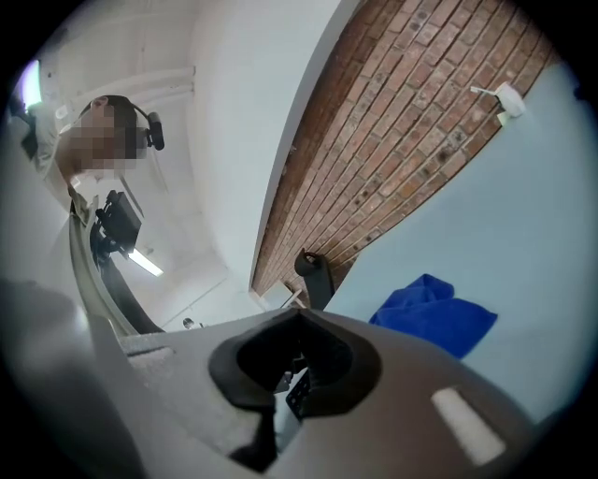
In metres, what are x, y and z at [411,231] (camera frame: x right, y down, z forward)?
(0.395, -0.026, 0.423)

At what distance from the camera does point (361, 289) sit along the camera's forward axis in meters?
0.44

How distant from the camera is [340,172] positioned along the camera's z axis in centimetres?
64.4

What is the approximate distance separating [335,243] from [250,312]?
3373mm

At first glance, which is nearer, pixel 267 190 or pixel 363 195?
pixel 363 195

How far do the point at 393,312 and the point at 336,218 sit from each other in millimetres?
672

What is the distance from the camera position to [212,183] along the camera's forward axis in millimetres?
1433

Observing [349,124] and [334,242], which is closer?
[349,124]

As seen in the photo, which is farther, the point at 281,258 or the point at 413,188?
the point at 281,258

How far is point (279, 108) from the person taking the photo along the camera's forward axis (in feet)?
1.62

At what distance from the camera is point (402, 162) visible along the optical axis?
44.7 centimetres

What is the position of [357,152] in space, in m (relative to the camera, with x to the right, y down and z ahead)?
(0.254, -0.385, 0.541)

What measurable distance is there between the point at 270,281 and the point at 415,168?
7.216 ft

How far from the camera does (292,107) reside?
47.5 centimetres

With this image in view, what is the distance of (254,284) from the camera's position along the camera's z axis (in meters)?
3.12

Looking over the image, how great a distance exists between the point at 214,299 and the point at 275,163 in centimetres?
382.1

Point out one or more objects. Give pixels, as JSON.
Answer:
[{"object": "cloth", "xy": [434, 313]}]

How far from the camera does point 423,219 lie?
396 mm
